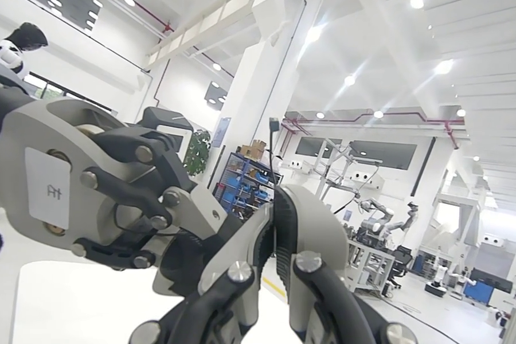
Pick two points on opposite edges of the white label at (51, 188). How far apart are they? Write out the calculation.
Physical span: about 2.0 cm
Endpoints: (27, 187), (69, 189)
Span in the image = sqrt((69 - 27)^2 + (189 - 187)^2) = 42 px
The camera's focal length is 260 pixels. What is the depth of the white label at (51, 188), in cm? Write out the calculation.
Depth = focal length * physical span / span in the image = 260 * 2.0 / 42 = 12.4 cm
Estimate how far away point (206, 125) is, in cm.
770.8
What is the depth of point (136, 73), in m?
7.568
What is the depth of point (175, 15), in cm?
701.2
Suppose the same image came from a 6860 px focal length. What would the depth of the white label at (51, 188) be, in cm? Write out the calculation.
Depth = focal length * physical span / span in the image = 6860 * 2.0 / 42 = 326.7 cm
